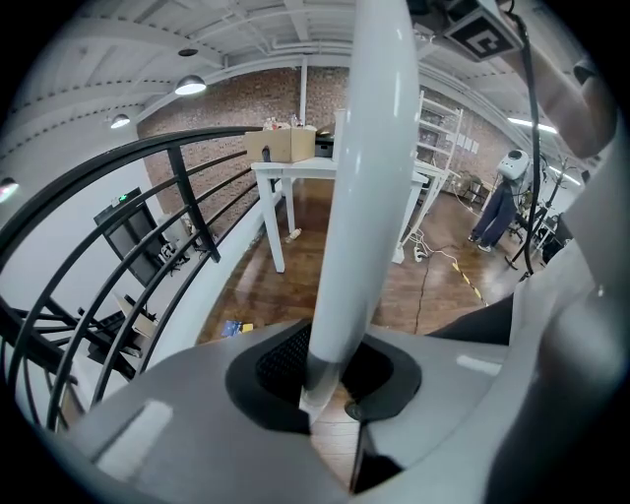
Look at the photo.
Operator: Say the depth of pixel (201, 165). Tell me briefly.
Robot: 70 cm, roughly.
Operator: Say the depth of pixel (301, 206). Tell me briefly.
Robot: 188 cm, roughly.
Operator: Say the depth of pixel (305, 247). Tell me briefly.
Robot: 129 cm, roughly.
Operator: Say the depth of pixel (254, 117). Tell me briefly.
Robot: 243 cm, roughly.
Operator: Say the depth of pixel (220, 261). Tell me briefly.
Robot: 99 cm, roughly.
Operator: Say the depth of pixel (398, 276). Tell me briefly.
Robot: 108 cm, roughly.
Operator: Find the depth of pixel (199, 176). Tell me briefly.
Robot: It's roughly 325 cm from the lens.
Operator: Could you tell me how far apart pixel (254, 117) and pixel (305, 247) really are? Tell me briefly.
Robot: Around 329 cm, point to point.
